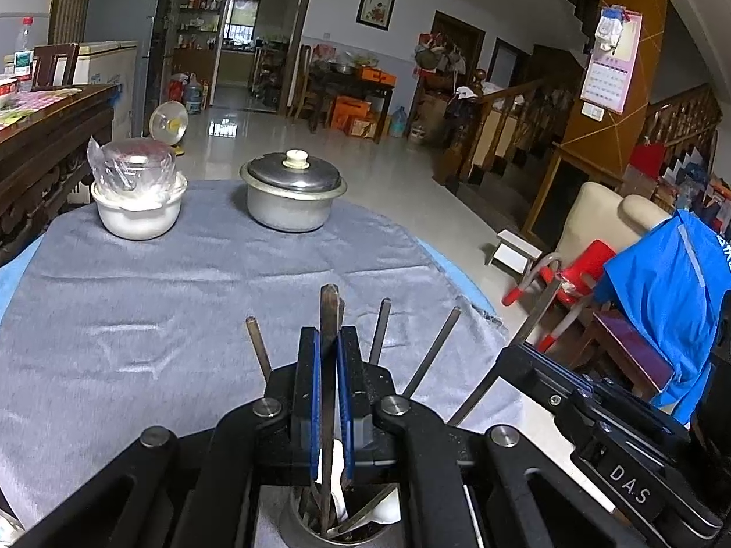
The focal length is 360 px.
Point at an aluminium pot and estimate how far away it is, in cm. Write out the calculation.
Pixel: (295, 188)
Opposite edges: (246, 199), (346, 183)
Size in pixels = √((346 - 246)² + (199 - 183)²) = 101 px
Physical size ≈ 20.6 cm
Distance from the camera = focal length × physical size / size in pixels = 360 × 20.6 / 101 = 73.4 cm
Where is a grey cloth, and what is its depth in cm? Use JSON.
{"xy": [117, 338], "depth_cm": 39.7}
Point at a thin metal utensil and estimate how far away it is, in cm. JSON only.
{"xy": [453, 314], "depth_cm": 22.0}
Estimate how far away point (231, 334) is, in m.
0.457
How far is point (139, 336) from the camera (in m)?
0.412
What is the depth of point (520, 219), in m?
2.545
